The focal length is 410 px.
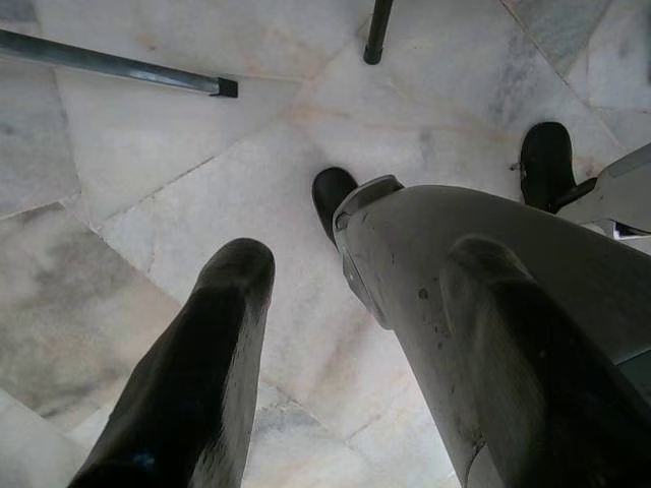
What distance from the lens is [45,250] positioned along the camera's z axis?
1.867 ft

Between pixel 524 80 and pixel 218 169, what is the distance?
0.447 m

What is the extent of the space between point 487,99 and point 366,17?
202 millimetres

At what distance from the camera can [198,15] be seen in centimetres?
52.2

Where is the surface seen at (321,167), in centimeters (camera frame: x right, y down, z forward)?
(-0.9, -11.1, 57.5)

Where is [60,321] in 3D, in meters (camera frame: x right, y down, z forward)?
(-0.395, 0.112, 0.590)

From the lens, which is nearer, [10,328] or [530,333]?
[530,333]

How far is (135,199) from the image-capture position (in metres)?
0.563

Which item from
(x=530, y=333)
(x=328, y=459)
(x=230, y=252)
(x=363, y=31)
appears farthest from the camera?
(x=328, y=459)

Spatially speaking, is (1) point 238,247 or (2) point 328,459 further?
(2) point 328,459

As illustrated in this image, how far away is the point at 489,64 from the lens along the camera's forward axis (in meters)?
0.559

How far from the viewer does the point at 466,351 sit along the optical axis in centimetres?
9.1

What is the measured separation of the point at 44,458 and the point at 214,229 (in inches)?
18.18

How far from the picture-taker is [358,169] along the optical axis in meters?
0.578

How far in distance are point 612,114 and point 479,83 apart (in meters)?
0.204

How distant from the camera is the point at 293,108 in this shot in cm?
55.6

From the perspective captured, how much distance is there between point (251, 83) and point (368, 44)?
16.3 centimetres

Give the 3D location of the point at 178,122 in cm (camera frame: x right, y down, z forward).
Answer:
(-20.3, -16.7, 54.6)

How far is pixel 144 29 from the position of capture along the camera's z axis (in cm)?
51.9

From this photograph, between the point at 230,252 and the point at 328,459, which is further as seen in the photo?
the point at 328,459

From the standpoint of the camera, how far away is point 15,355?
1.956ft

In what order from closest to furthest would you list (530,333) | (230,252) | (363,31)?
1. (530,333)
2. (230,252)
3. (363,31)

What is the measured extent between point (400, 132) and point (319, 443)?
1.647 ft
